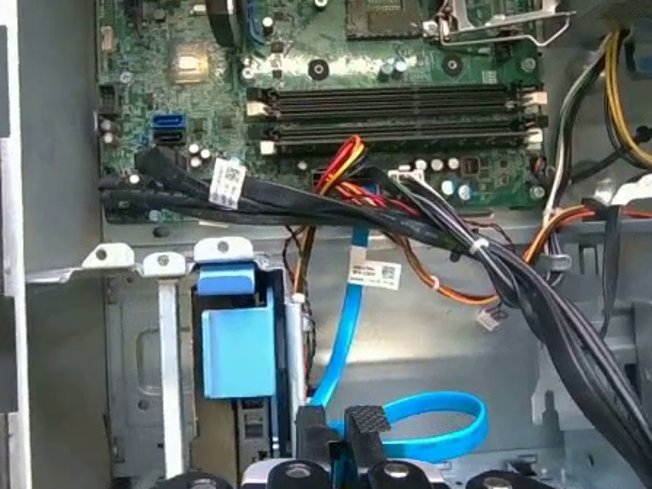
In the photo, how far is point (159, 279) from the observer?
0.174m

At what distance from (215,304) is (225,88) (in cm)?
17.0

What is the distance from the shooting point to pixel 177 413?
17.4 cm

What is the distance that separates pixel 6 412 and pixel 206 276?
0.066 metres

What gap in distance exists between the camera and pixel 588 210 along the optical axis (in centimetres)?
29.5

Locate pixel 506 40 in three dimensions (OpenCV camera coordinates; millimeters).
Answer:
(99, -112, 315)

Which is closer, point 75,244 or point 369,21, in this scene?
point 75,244

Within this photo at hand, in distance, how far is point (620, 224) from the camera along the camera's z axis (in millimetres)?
252

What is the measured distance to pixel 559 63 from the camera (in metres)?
0.334

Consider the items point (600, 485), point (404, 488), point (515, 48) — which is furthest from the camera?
point (515, 48)

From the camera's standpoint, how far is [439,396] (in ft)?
0.742

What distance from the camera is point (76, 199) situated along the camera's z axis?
0.262 m

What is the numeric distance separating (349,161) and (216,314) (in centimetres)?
10.6

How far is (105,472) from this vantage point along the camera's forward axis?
29.5cm

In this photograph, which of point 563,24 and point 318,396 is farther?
point 563,24

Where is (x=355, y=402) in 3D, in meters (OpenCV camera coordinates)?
(0.016, 0.089, 0.334)

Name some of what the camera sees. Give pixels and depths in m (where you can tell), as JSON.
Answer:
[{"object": "blue data wire", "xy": [461, 438]}, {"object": "motherboard", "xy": [390, 0], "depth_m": 0.316}]

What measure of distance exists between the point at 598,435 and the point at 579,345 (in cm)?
9.4
